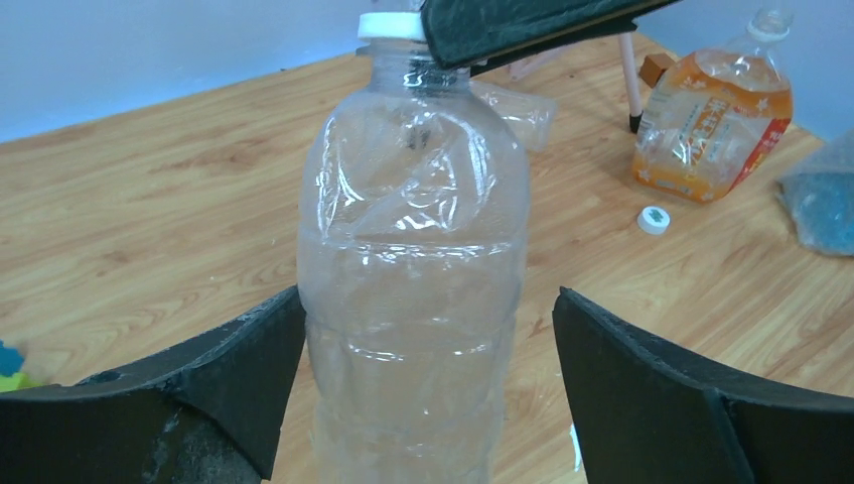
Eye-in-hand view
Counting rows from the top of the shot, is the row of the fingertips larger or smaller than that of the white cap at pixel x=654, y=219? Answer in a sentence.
The row number is larger for the fingertips.
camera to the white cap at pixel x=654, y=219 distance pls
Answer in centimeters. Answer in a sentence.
In this image, the depth of the white cap at pixel x=654, y=219 is roughly 46.6 cm.
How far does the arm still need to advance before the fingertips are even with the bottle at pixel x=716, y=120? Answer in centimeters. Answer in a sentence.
Measured along the approach axis, the fingertips are short of the bottle at pixel x=716, y=120 by 28.0 cm.
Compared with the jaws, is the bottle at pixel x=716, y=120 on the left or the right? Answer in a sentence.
To bring the tool in line with the bottle at pixel x=716, y=120, nudge it right.
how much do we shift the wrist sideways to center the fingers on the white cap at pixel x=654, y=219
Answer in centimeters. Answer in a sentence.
The lateral move that lines the hand up with the white cap at pixel x=654, y=219 is 23.6 cm to the right.
